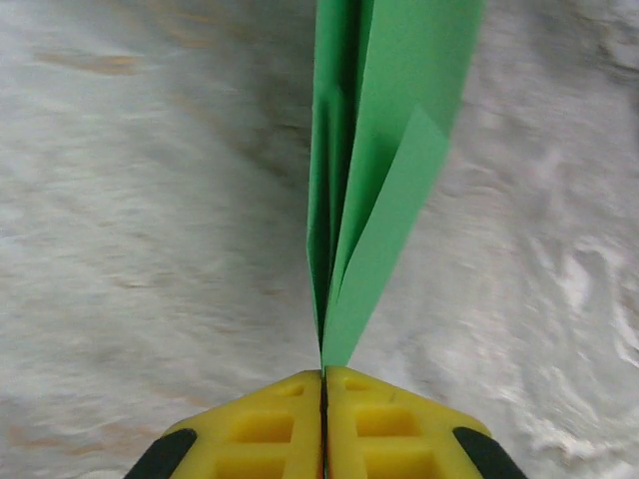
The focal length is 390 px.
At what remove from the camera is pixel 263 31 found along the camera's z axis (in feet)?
0.417

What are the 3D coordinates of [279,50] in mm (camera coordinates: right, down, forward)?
(-14, -64, 130)

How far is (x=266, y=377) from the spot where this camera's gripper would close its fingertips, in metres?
0.062

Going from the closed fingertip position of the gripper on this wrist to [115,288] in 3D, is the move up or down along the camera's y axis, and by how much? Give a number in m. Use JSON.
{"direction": "up", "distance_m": 0.020}

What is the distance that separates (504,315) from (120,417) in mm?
173

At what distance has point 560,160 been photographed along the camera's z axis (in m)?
0.190

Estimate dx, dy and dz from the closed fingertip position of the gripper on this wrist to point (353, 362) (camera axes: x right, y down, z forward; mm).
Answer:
(13, 16, 70)

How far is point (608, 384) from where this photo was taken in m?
0.239

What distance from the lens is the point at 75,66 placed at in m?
0.109

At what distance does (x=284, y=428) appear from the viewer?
7.2 centimetres

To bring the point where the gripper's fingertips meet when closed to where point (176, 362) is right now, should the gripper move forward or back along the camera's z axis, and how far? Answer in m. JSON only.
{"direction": "forward", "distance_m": 0.041}

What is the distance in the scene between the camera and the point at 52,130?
4.32 inches

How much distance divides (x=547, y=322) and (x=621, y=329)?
6.8 cm

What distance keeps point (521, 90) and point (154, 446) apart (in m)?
0.190

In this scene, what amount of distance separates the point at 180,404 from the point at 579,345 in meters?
0.215

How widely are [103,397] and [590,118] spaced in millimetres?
245

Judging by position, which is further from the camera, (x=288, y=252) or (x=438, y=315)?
(x=438, y=315)

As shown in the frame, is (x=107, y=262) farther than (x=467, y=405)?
No

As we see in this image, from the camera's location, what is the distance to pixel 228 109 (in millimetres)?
127

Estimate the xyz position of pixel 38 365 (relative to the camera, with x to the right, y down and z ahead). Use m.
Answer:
(-0.087, 0.039, 0.118)

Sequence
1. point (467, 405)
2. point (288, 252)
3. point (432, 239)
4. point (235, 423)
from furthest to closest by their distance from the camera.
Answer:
point (467, 405) > point (432, 239) > point (288, 252) > point (235, 423)

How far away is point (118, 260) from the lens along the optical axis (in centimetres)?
12.2

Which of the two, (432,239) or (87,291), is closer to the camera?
(87,291)

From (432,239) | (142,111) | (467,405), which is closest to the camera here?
(142,111)

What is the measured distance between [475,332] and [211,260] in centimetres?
13.0

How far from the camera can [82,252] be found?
0.118 m

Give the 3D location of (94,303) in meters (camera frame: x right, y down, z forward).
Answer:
(-0.071, 0.020, 0.121)
